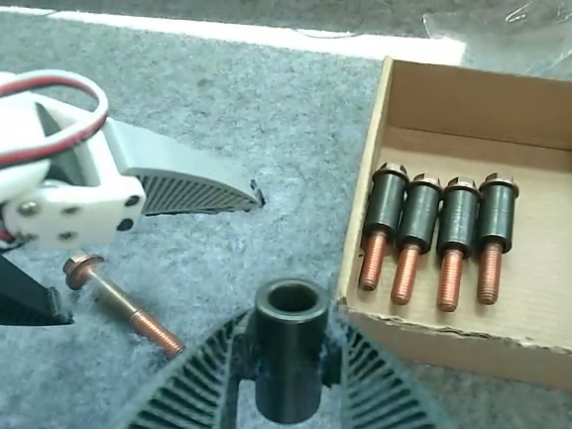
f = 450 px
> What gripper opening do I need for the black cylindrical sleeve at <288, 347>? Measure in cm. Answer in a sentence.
A grasp on the black cylindrical sleeve at <288, 347> requires a jaw opening of about 1.7 cm.
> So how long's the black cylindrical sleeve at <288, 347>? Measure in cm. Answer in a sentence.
The overall length of the black cylindrical sleeve at <288, 347> works out to 4.2 cm.
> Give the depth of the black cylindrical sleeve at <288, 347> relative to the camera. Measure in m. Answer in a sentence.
The black cylindrical sleeve at <288, 347> appears at a camera distance of 0.112 m.
